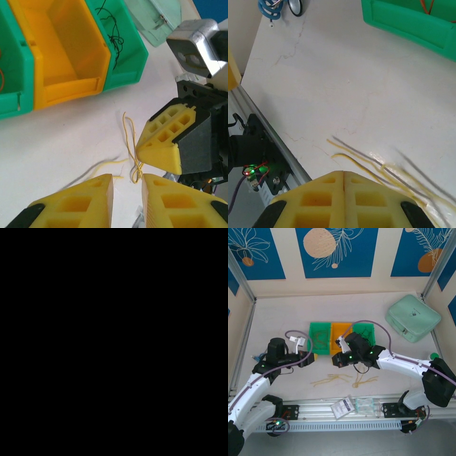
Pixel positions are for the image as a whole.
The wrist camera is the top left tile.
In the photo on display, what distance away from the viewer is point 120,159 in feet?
1.09

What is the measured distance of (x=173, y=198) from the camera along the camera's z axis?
0.07 meters

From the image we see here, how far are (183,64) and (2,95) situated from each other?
17.8 centimetres

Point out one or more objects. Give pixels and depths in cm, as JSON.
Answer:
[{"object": "orange bin", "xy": [67, 90], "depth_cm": 25.2}]

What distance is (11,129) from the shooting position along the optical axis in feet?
0.75

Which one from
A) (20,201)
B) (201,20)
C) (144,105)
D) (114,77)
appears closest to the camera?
(201,20)

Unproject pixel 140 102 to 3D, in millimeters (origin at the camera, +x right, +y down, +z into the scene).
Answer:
(63, -26, 435)

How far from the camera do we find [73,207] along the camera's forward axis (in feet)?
0.24

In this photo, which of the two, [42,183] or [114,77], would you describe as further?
[114,77]

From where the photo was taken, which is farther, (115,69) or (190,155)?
(115,69)

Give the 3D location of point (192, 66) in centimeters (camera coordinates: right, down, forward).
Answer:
(6.8, -4.1, 15.6)

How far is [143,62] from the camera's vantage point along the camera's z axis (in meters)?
0.38

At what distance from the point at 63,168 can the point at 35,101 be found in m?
0.10

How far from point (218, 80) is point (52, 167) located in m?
0.22

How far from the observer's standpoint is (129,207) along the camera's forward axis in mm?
308

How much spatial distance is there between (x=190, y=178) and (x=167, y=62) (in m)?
0.38

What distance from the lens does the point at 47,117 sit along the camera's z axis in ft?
0.87

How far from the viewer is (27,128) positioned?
0.795 ft
